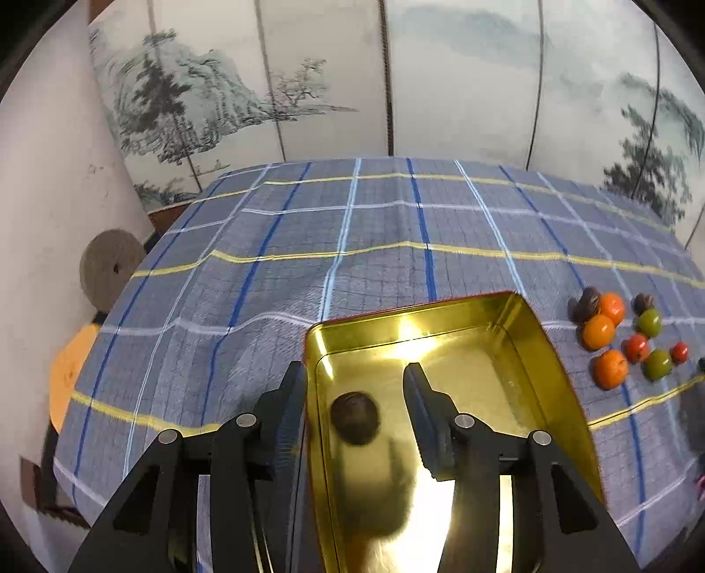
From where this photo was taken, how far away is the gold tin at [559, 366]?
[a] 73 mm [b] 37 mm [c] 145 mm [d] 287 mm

c

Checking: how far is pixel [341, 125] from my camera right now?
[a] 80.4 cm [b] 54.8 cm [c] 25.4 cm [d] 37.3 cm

a

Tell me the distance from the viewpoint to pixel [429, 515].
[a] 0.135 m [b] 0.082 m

a

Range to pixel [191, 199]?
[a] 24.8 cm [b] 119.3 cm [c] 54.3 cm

b

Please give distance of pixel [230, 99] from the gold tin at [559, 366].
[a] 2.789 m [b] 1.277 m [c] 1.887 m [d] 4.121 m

b

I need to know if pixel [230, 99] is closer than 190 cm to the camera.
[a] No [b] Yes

b

